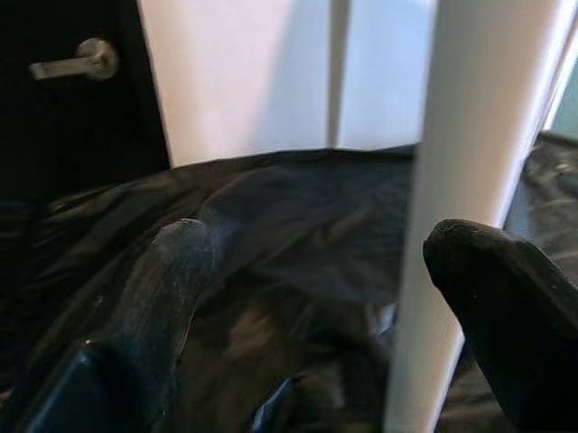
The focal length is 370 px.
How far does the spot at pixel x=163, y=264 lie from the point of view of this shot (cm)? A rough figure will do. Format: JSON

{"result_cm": 7}

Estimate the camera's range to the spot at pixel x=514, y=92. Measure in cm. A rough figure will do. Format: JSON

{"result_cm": 10}

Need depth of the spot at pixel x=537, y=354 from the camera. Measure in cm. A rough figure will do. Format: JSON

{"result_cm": 6}

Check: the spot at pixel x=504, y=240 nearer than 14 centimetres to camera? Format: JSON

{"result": true}

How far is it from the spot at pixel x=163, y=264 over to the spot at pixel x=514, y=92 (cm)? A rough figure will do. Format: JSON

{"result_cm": 10}

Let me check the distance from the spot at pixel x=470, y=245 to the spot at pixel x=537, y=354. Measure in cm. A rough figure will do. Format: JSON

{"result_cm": 3}

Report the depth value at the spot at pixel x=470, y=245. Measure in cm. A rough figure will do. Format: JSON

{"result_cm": 8}

